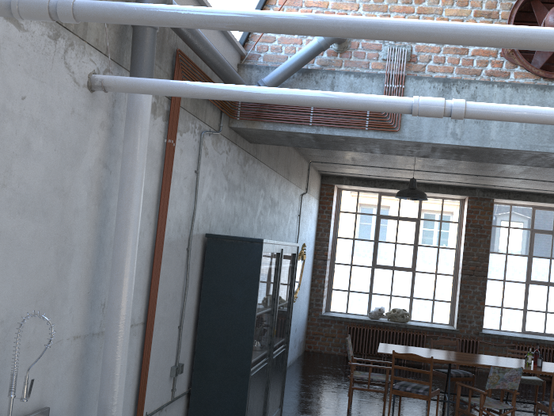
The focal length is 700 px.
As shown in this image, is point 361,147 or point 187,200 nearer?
point 187,200

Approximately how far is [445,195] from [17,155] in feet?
41.7

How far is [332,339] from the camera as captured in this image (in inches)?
602

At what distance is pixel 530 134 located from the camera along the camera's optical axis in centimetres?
681

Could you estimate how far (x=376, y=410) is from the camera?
33.1 feet

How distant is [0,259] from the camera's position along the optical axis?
3459mm

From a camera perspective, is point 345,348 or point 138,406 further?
point 345,348

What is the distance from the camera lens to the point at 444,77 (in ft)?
23.3

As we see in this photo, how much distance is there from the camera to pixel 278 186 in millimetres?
10456

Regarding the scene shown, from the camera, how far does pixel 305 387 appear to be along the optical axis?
37.3 feet

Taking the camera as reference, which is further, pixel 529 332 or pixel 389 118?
pixel 529 332

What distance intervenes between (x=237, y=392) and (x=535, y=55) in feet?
14.7

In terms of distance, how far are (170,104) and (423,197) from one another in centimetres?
569

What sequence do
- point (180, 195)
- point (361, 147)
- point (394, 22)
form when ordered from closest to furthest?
point (394, 22)
point (180, 195)
point (361, 147)

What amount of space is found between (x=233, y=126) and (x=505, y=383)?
479 centimetres

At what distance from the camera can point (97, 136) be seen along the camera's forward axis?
14.4ft

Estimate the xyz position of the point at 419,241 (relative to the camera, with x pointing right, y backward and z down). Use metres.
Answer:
(3.27, -15.87, 0.76)

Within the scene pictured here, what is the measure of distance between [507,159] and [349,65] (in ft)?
6.60

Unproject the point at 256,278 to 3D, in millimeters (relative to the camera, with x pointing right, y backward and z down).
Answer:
(-196, -6652, 667)

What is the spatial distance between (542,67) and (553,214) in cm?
904

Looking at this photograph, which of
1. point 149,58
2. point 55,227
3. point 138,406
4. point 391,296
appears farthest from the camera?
point 391,296

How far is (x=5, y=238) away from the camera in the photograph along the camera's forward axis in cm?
349

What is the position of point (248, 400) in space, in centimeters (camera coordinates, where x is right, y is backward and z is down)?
(-27, -676, 185)
